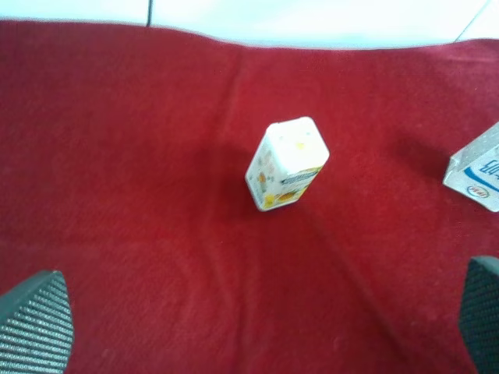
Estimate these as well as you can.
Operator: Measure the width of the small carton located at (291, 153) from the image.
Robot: 2 inches
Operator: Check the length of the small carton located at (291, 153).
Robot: 4 inches
